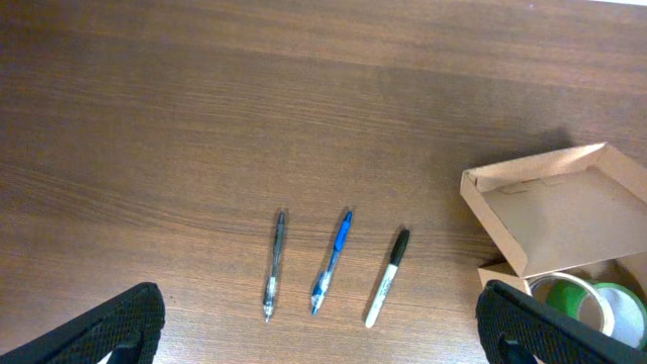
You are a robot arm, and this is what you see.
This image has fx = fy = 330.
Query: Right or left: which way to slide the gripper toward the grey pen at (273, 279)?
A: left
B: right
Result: A
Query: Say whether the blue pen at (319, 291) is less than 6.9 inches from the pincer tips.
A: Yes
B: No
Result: B
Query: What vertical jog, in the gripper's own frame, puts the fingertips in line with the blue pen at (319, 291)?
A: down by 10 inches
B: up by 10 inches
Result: A
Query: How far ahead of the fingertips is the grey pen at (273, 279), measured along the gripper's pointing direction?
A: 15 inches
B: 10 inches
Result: B
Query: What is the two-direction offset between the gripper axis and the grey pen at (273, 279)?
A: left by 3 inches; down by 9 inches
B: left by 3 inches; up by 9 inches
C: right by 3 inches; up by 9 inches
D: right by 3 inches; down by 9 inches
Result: A
